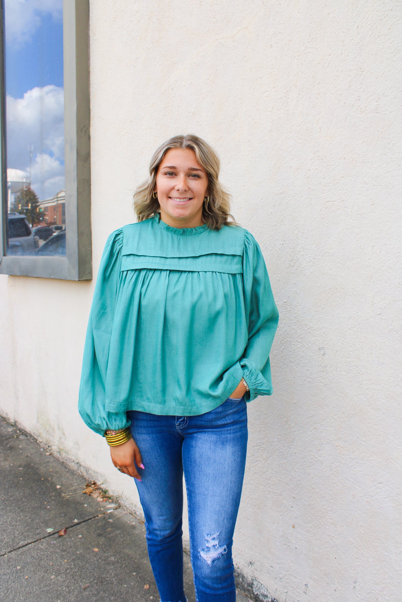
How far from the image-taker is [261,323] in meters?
1.72

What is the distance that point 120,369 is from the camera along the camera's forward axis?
1641 mm

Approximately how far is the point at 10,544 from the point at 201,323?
6.68ft

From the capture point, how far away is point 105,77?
3.02 m

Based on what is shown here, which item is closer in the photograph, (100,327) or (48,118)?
(100,327)

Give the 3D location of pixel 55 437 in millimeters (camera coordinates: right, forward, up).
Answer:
(-1234, 3799, -1162)

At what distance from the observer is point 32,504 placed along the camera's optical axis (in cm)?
306

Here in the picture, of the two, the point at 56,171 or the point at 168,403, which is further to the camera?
the point at 56,171

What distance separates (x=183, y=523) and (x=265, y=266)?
5.65 ft

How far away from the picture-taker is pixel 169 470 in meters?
1.71

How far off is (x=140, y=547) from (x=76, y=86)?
300 cm

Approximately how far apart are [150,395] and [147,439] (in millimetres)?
174

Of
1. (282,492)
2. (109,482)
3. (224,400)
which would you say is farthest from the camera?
(109,482)

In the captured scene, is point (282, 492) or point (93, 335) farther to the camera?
point (282, 492)

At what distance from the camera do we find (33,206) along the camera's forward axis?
3.89 m

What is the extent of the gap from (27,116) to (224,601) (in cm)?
384

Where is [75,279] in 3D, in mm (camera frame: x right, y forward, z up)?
(-897, 3193, 156)

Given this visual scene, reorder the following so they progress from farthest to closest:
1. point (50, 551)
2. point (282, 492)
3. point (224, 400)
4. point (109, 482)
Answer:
point (109, 482)
point (50, 551)
point (282, 492)
point (224, 400)

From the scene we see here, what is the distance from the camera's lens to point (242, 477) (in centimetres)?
163

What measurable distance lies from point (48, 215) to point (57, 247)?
13.6 inches

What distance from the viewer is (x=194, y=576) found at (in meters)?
1.57

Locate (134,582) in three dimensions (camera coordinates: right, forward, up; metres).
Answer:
(-0.35, 2.33, -1.47)

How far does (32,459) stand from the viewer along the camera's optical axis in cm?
375
